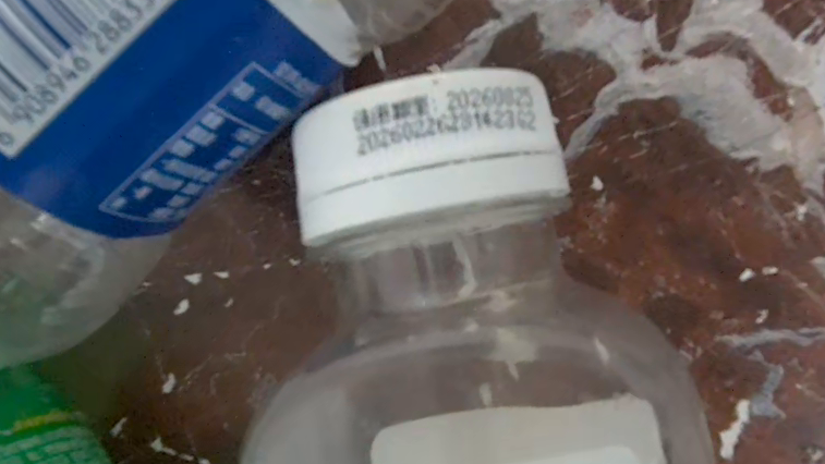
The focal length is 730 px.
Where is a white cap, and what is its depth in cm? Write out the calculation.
Pixel: (437, 143)
Endpoints: (297, 173), (554, 125)
Span in pixels = √((554 − 297)² + (173 − 125)²) = 261 px
True span ≈ 3.6 cm
Distance from the camera = focal length × true span ÷ span in pixels = 730 × 3.6 ÷ 261 = 10.1 cm
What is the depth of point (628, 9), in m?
0.130
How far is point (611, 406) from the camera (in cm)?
8.7
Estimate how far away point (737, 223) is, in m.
0.127
